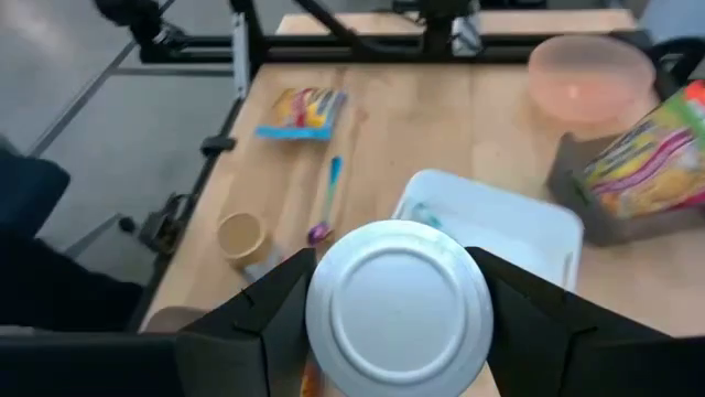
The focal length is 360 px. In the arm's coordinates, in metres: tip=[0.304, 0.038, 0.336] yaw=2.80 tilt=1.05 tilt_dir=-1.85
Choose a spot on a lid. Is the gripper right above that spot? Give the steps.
Lid: at (400, 303)
Going straight down, the gripper lands at: (388, 261)
Error right in the picture ≈ 0.003 m
Error up in the picture ≈ -0.019 m
Picture right, in the arm's axes = (cos(yaw), sin(yaw)) = (cos(2.80), sin(2.80)) = (-0.942, 0.335)
Picture up, in the arm's axes = (-sin(yaw), cos(yaw)) = (-0.335, -0.942)
Move = error right × picture right + error up × picture up = 0.003 × (-0.942, 0.335) + (-0.019) × (-0.335, -0.942) = (0.004, 0.019) m
New position = tip + move = (0.304, 0.038) + (0.004, 0.019) = (0.308, 0.057) m
Distance to move = √(0.004² + 0.019²) = 0.019 m
Lined up (within 0.02 m)? 0.019 < 0.02, so yes
